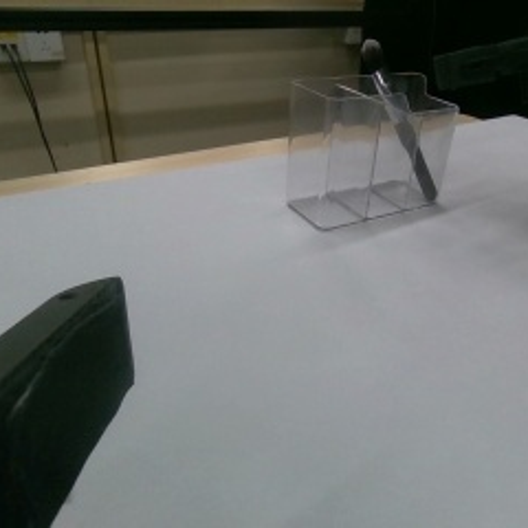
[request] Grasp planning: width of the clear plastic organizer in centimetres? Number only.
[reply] 13.2
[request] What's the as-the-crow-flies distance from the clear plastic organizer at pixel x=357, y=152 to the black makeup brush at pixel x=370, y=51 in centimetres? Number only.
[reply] 9.7
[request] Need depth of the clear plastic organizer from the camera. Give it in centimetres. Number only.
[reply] 34.4
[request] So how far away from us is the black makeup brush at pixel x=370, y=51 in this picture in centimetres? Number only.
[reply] 37.9
